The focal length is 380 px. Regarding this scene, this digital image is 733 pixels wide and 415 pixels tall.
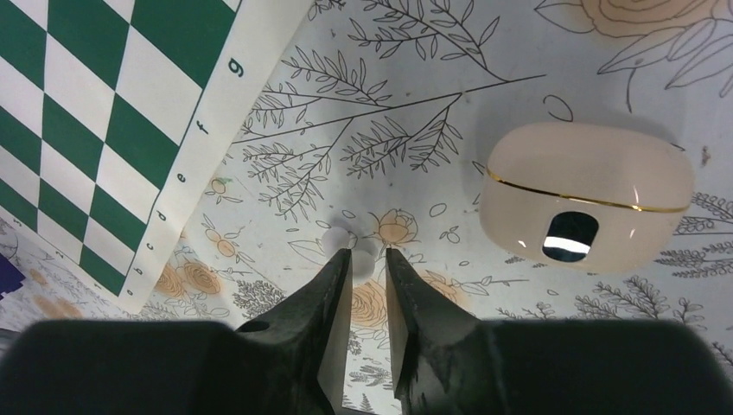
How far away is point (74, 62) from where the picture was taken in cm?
16.9

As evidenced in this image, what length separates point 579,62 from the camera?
0.104 m

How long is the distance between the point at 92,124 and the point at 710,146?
0.832ft

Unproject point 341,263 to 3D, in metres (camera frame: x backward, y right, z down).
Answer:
(-0.129, -0.010, 0.018)

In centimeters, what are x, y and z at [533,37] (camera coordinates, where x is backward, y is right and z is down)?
(-10.4, 4.6, -4.9)

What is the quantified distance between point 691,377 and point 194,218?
8.33 inches

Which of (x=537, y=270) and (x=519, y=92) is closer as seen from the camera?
(x=519, y=92)

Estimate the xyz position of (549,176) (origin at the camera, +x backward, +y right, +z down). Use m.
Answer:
(-0.101, 0.049, -0.009)

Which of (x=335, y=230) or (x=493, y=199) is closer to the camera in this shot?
(x=493, y=199)

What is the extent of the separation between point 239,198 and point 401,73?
0.102 m

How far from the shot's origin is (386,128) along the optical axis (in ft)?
0.443

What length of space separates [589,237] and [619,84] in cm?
4.3

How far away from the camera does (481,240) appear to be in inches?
5.78

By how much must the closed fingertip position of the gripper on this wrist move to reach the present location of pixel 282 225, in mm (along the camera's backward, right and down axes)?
(-33, -42, -12)

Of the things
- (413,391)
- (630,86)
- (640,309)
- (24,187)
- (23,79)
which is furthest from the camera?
(24,187)

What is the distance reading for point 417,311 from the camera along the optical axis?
0.085 metres

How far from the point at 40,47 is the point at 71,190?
92mm

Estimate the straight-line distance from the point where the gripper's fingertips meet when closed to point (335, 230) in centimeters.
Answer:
2.8

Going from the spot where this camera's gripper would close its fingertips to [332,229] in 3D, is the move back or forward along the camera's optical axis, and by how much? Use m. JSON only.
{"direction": "forward", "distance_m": 0.022}

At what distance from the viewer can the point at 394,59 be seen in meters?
0.121

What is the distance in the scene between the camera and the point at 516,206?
0.109 meters

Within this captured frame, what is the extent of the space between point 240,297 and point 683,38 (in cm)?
23.2

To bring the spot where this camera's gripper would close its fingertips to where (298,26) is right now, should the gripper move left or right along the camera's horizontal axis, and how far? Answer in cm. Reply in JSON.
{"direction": "left", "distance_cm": 2.3}

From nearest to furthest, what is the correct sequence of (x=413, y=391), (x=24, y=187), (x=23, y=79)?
(x=413, y=391) < (x=23, y=79) < (x=24, y=187)

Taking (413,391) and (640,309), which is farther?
(640,309)

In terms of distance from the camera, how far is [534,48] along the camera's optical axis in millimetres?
105

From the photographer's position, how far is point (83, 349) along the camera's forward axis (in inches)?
1.28
